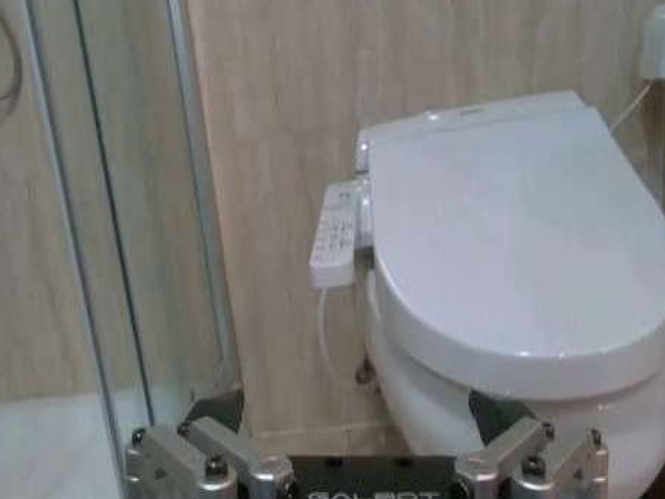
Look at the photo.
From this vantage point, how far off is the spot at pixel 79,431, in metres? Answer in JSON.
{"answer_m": 1.24}
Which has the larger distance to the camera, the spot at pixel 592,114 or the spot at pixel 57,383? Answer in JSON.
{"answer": "spot at pixel 57,383"}
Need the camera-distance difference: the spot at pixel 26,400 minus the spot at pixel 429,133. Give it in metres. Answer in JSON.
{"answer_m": 0.48}
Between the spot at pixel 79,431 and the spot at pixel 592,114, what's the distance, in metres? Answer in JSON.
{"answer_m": 1.30}
